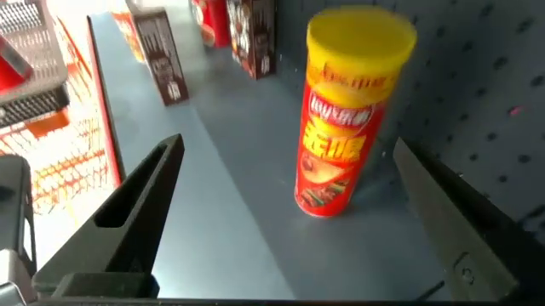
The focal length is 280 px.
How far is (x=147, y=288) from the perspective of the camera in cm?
6.3

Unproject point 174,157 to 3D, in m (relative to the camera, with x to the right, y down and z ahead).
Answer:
(-0.038, 0.002, 0.110)

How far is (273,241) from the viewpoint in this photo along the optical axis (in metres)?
0.318

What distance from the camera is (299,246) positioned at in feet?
1.031

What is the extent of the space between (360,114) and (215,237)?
21.8cm

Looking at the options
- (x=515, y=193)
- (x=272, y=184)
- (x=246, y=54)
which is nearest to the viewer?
(x=515, y=193)

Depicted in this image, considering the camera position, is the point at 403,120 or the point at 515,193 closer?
the point at 515,193

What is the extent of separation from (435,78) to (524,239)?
208 mm

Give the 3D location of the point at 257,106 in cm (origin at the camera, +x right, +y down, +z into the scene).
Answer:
(-2.4, -7.9, 47.4)

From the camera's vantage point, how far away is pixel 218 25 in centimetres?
52.7

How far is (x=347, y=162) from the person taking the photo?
0.244m

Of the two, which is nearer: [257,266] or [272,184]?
[257,266]

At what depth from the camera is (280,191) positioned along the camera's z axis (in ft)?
1.192

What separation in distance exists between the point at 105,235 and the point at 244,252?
0.838 feet

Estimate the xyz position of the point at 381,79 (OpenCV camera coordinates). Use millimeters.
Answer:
(70, -47, 178)

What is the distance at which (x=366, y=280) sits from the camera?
289 millimetres

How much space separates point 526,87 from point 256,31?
34.4 centimetres

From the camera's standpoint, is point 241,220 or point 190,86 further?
point 190,86

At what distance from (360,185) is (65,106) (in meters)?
0.671

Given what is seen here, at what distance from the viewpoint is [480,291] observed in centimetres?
7.2

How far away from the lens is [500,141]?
21.8 centimetres

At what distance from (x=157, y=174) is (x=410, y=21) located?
251mm

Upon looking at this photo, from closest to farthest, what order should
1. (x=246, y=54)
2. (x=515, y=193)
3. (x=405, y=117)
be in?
(x=515, y=193)
(x=405, y=117)
(x=246, y=54)
